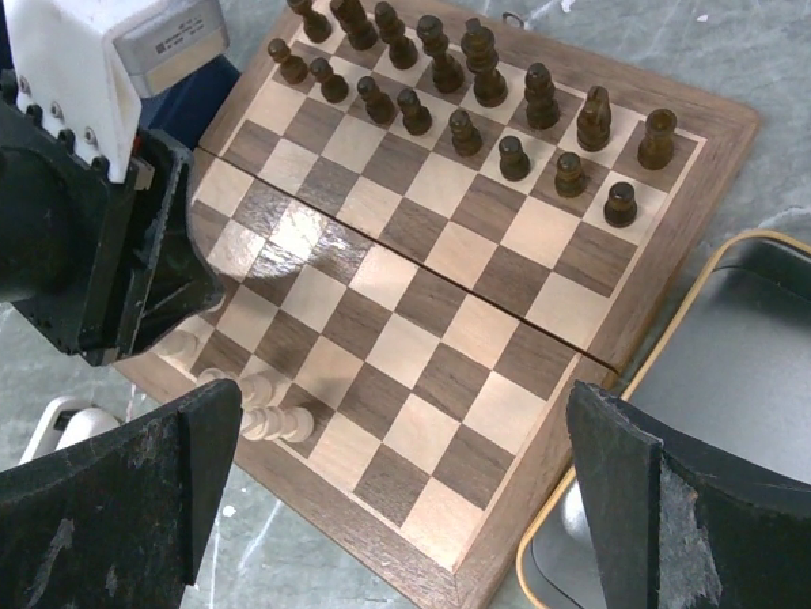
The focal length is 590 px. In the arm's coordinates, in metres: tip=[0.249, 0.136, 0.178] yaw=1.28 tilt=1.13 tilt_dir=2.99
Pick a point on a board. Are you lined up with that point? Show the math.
Board: at (440, 291)
Going straight down, the gripper lands at: (497, 430)
Gap right in the picture ≈ -0.028 m
Gap up in the picture ≈ 0.071 m
Picture right, in the arm's axes = (cos(yaw), sin(yaw)) = (cos(1.28), sin(1.28)) = (0.287, 0.958)
Picture up, in the arm's axes = (-sin(yaw), cos(yaw)) = (-0.958, 0.287)
Move = gap right × picture right + gap up × picture up = -0.028 × (0.287, 0.958) + 0.071 × (-0.958, 0.287) = (-0.076, -0.006) m
Goal = tip + move = (0.249, 0.136) + (-0.076, -0.006) = (0.173, 0.130) m
Distance to move = √((-0.076)² + (-0.006)²) = 0.076 m
Lined up (within 0.02 m)? 0.076 ≥ 0.02, so no
